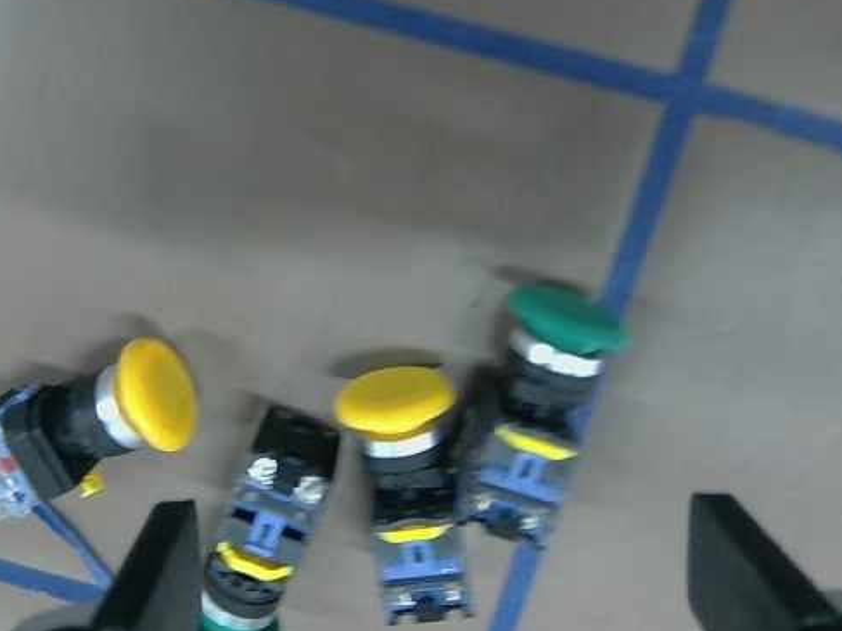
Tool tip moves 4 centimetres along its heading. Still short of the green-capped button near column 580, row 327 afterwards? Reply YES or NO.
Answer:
YES.
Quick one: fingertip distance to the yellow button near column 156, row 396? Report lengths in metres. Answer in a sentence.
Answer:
Distance from the claw tips to the yellow button near column 156, row 396 is estimated at 0.128 metres.
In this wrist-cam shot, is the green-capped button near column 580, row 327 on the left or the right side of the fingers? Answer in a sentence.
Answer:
Relative to the gripper, the green-capped button near column 580, row 327 is on the right.
